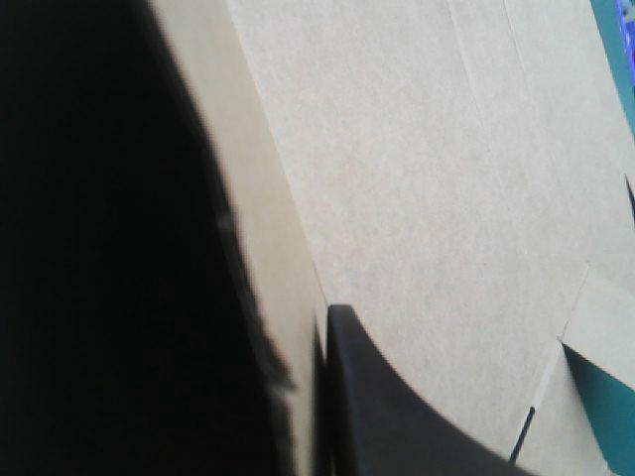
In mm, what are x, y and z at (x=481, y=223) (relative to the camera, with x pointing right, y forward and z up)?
(94, 277, -6)

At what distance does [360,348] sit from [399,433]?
27 mm

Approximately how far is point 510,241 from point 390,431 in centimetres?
25.6

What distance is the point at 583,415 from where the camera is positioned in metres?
0.33

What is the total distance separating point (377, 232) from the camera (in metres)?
0.21

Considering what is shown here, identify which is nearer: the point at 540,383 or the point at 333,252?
the point at 333,252

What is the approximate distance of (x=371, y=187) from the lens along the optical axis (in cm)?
21.0

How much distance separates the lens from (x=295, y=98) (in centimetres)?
18.6

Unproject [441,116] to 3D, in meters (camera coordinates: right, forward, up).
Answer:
(0.069, 0.266, 0.053)

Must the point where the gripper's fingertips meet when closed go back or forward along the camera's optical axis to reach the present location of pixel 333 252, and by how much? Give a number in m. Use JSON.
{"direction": "forward", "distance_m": 0.066}

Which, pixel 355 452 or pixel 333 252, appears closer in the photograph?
pixel 355 452

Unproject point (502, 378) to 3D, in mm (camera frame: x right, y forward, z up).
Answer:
(100, 262, -87)

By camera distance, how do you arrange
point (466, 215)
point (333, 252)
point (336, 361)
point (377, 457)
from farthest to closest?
point (466, 215) > point (333, 252) > point (336, 361) > point (377, 457)

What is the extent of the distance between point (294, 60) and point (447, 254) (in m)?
0.12

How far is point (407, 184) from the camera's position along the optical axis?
0.23m

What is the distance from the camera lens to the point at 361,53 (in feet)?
0.73

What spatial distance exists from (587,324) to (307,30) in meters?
0.29

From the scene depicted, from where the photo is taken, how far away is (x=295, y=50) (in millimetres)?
191

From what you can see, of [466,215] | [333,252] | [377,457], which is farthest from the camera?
[466,215]

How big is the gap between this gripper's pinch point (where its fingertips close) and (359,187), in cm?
9.6

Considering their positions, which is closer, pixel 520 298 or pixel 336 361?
pixel 336 361

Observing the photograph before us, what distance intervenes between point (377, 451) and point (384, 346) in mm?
138

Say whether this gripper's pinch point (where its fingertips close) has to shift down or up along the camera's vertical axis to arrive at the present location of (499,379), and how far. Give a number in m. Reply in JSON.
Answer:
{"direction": "down", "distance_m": 0.055}

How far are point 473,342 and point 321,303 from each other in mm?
110

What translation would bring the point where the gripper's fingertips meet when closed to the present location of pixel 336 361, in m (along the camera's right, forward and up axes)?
(0.003, -0.029, 0.004)

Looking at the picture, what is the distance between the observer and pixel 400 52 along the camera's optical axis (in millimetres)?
247

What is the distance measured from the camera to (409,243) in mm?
223
